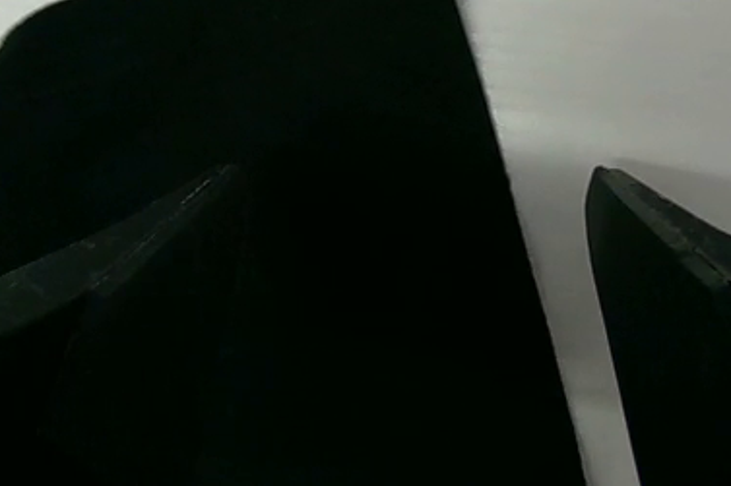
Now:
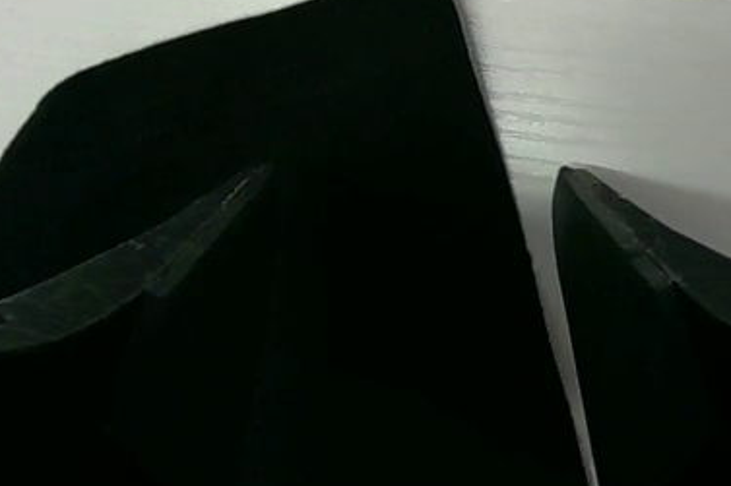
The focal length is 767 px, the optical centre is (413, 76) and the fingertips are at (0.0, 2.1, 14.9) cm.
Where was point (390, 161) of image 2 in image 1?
[376, 94]
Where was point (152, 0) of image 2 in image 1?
out of view
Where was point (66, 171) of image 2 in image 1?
[39, 107]
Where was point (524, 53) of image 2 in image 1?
out of view
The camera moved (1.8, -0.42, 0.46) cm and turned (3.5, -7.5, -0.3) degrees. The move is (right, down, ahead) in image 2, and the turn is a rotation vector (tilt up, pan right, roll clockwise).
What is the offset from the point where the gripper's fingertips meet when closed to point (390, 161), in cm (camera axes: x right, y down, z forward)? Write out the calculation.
In image 1: (376, 94)
Lens distortion: small
Corrected for the turn = (376, 94) rotated by (-3.5, 7.5, 0.3) degrees = (476, 141)
Parallax in x = 476 - 390 = 86 px
Pixels from centre = 476 - 413 = 63 px
Depth = (focal length * move right - pixels from centre * move ahead) / parallax = (767 * 1.8 - 63 * 0.46) / 86 = (1380.6 - 28.98) / 86 = 1351.62 / 86 = 15.7 cm
Right of the camera = (x - centre x) * depth / focal length = (390 - 413) * 15.7 / 767 = -0.5 cm
Down from the camera = (y - centre y) * depth / focal length = (161 - 76) * 15.7 / 767 = 1.7 cm
Offset = (right, down, depth) - fingertips = (-0.5, 1.7, 15.7) - (0.0, 2.1, 14.9) = (-0.5, -0.4, 0.8) cm
Would the fingertips close on that exact spot? maybe
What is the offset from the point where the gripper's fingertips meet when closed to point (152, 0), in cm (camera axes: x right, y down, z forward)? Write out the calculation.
In image 1: out of view, so can't triangulate
Depth by eye ~ 18.0 cm
Right of the camera = (x - centre x) * depth / focal length = (152 - 413) * 18.0 / 767 = -6.1 cm
Down from the camera = (y - centre y) * depth / focal length = (0 - 76) * 18.0 / 767 = -1.8 cm
Offset = (right, down, depth) - fingertips = (-6.1, -1.8, 18.0) - (0.0, 2.1, 14.9) = (-6.1, -3.9, 3.1) cm
Would the fingertips close on that exact spot? no
